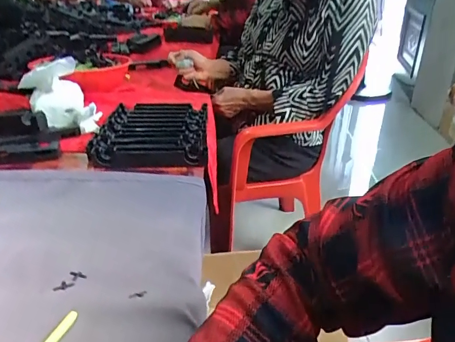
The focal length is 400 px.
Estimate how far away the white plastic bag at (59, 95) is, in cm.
80.5
